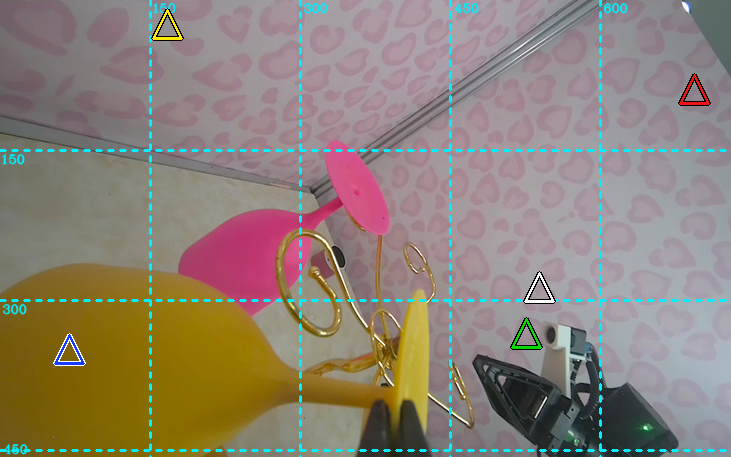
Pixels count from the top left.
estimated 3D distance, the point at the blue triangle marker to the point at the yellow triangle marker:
43.3 cm
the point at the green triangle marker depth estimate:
76.0 cm
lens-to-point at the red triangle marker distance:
62.7 cm
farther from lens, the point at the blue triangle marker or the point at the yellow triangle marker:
the point at the yellow triangle marker
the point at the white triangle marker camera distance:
75.0 cm
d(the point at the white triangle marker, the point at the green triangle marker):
11.0 cm
